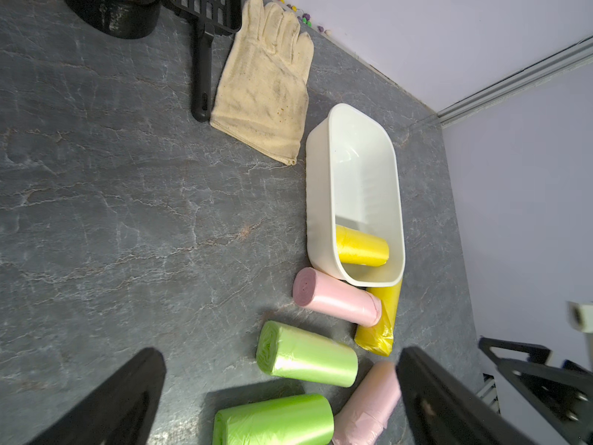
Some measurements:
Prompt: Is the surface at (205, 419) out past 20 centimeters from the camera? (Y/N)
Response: Y

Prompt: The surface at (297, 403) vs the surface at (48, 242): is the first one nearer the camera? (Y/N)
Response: N

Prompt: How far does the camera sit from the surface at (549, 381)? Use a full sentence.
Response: The camera is separated from the surface at (549, 381) by 28.6 centimeters.

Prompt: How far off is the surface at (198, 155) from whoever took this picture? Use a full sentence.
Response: The camera sees the surface at (198, 155) at a depth of 28.0 centimeters.

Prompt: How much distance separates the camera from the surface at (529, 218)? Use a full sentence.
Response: As far as I can tell, the surface at (529, 218) is 67.4 centimeters from the camera.

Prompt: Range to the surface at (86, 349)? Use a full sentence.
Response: The range from the camera to the surface at (86, 349) is 19.2 centimeters.

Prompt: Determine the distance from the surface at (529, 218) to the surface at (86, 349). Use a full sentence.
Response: The 3D distance between the surface at (529, 218) and the surface at (86, 349) comes to 89.9 centimeters.

